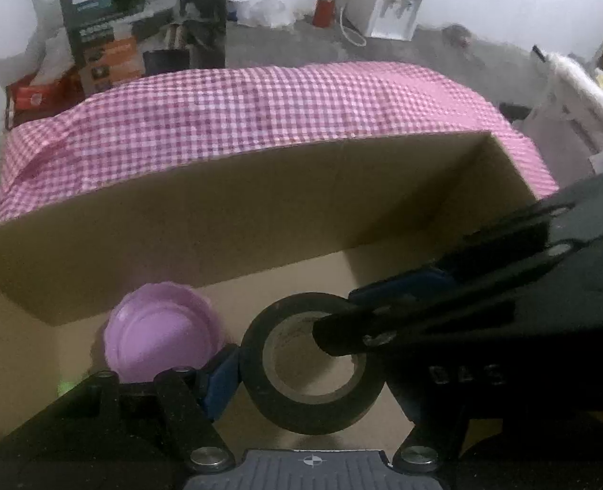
(1) At which pixel can you see the pink checked cloth, and how far away, in centimeters? (Use "none" if it's out of view.)
Solution: (241,108), 30.2 centimeters
(2) what's the gap in depth from pixel (422,98) to pixel (545,11)
Report lengths in centimeters.
Solution: 103.6 centimeters
(3) what depth is pixel (20,352) at
Report lengths in centimeters.
Solution: 14.3 centimeters
(4) At which pixel can you see a purple lid, and how far away, in centimeters? (Use "none" if it's out of view.)
Solution: (161,331), 19.7 centimeters
